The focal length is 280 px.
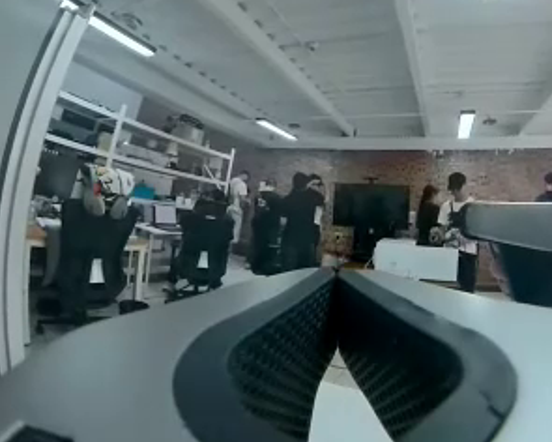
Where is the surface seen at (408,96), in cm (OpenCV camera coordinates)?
(180.6, -164.2, 330.1)

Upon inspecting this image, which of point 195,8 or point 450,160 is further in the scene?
point 450,160

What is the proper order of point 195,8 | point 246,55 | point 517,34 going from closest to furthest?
1. point 517,34
2. point 195,8
3. point 246,55

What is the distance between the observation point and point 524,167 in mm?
3569

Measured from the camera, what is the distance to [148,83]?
3515 millimetres

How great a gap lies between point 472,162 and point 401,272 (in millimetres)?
3391

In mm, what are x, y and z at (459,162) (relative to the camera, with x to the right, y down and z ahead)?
(3158, -859, 4191)

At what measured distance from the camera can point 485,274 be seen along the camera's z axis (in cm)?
394.4

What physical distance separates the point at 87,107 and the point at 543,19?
4437 mm

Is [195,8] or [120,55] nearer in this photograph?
[195,8]

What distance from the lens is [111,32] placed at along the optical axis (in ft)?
6.961

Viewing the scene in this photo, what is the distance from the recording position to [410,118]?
404.2 cm

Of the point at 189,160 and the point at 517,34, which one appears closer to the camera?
the point at 517,34

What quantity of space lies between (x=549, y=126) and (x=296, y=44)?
4.294m

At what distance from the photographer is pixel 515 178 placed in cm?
367.5

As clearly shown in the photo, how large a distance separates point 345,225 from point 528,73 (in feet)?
11.362

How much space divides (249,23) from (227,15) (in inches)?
11.78

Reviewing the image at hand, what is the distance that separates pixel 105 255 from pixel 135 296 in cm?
62.9

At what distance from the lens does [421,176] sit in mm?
4558

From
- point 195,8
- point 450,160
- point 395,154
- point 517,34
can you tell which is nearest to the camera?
point 517,34

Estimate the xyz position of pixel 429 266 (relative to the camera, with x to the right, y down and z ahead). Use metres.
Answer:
(1.098, 0.397, 1.966)

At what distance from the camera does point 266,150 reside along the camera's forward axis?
6265 mm

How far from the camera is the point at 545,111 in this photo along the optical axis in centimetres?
262.8
